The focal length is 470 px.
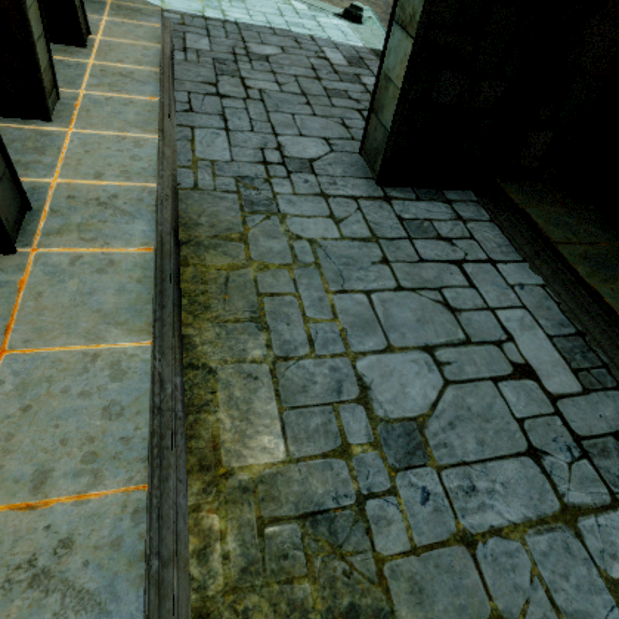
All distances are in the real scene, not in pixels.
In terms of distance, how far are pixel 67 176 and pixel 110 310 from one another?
80.2 inches

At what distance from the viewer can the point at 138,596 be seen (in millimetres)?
2511

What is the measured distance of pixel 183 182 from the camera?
19.2ft

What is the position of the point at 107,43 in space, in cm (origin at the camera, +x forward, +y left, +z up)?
(790, 320, 428)

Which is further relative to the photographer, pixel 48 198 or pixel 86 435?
pixel 48 198

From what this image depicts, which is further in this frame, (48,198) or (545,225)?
(545,225)

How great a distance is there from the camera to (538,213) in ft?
20.0

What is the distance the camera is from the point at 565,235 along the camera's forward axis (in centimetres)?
577

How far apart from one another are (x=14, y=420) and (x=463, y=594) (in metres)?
3.00

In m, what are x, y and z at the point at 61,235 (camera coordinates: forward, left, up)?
(4.40, 2.15, 0.65)

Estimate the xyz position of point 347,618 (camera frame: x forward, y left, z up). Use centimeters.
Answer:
(279, -24, -181)

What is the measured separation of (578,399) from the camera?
4.24 meters

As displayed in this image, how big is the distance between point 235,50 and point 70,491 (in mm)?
9247

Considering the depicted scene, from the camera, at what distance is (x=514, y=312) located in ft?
16.5

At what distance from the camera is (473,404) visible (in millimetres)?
4038

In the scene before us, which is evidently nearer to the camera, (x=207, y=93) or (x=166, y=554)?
(x=166, y=554)

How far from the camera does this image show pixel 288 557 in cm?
299

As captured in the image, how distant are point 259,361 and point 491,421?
6.72ft

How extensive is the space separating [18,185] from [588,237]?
6.35 metres

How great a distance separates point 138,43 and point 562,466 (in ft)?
28.7

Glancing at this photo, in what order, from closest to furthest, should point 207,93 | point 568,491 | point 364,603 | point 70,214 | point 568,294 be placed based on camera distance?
point 364,603 < point 568,491 < point 70,214 < point 568,294 < point 207,93

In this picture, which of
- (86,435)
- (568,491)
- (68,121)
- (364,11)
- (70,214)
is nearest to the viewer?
(86,435)

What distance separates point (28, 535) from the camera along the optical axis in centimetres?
266
